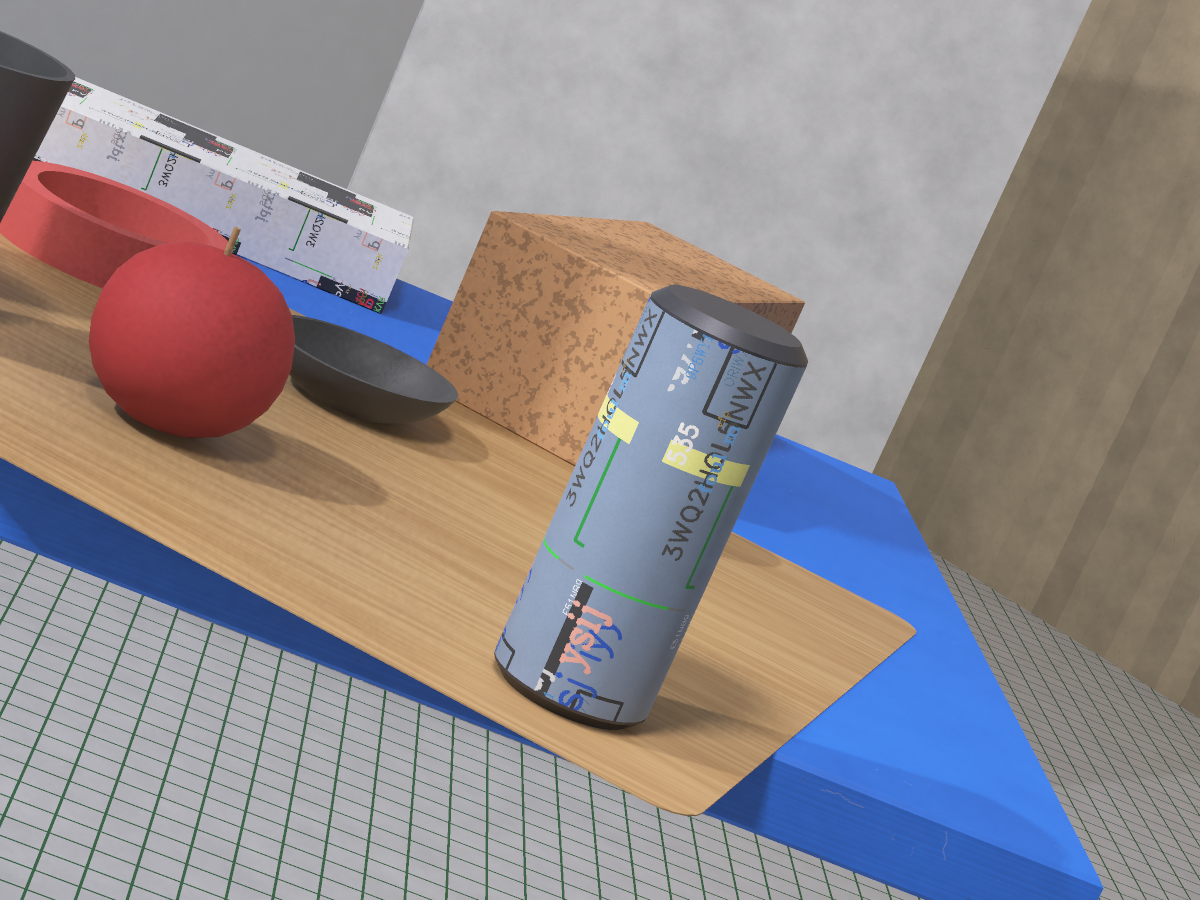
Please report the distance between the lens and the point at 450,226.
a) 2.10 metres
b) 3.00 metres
b
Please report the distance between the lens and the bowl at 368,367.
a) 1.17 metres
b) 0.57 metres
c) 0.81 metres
a
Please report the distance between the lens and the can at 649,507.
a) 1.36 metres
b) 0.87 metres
b
